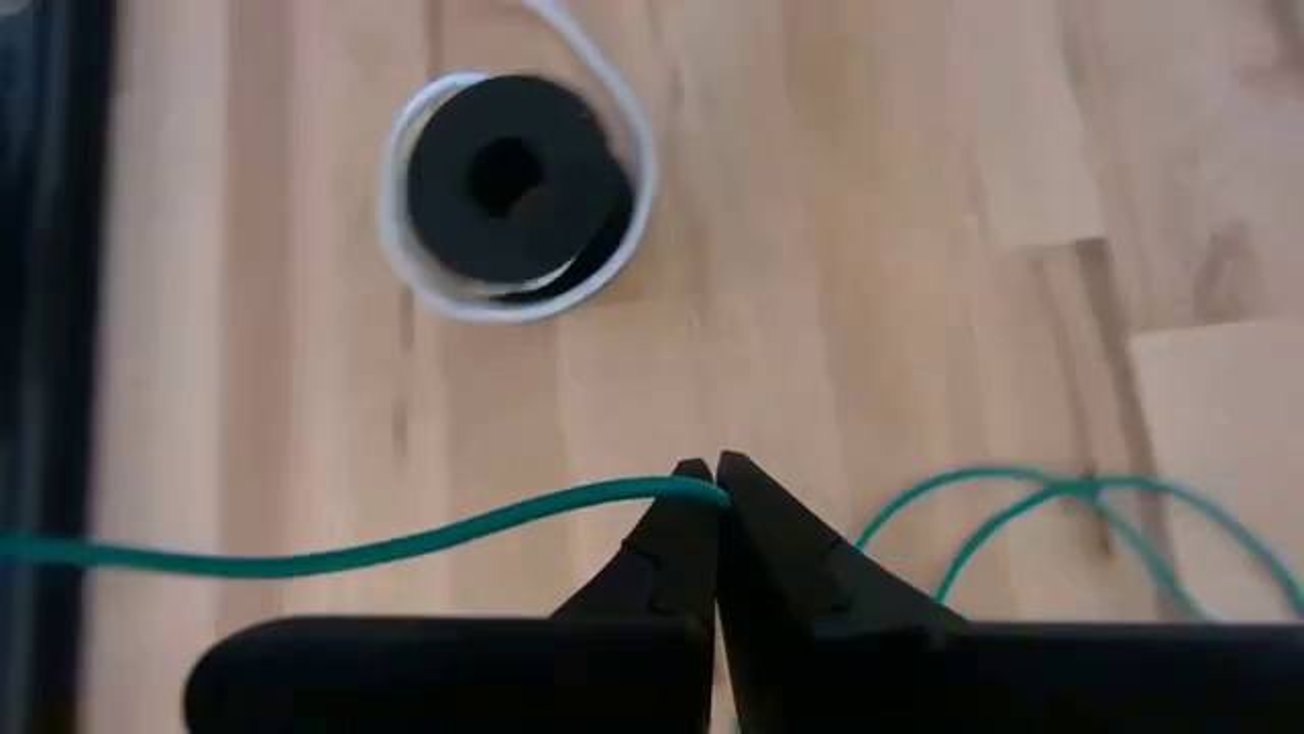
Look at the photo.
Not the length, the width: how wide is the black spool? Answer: 64 mm
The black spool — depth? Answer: 206 mm
